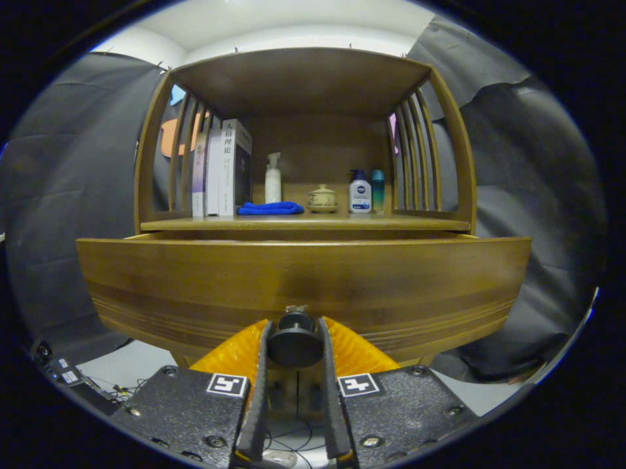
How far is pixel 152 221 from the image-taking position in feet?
0.956

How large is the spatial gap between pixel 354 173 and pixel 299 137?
20.7cm

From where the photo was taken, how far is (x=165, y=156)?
902 millimetres

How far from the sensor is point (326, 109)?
0.523 meters

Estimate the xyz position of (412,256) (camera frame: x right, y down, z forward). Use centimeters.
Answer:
(7.1, 1.8, 13.6)

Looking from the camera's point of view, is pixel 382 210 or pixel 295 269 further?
pixel 382 210

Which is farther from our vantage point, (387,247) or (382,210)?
(382,210)

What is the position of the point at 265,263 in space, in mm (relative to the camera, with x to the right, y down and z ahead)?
(-31, 22, 134)

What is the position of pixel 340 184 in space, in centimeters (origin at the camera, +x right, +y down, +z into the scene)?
(8.0, -16.6, 59.3)

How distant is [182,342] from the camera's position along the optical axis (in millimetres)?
140

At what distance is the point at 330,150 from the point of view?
0.579 m

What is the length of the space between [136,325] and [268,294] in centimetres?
16.3

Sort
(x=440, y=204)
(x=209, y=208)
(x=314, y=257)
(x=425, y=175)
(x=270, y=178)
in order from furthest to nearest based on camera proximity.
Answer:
1. (x=270, y=178)
2. (x=209, y=208)
3. (x=425, y=175)
4. (x=440, y=204)
5. (x=314, y=257)

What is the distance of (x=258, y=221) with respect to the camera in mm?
253

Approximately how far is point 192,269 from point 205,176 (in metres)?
0.383

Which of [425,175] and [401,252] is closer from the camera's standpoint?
[401,252]

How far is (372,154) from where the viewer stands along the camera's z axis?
0.579 meters

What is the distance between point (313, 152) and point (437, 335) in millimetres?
591

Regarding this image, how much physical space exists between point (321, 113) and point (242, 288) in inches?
25.15

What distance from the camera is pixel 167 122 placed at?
33.73 inches

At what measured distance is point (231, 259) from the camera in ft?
0.438

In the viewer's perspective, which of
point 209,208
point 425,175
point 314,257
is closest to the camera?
point 314,257

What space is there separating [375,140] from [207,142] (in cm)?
48.4
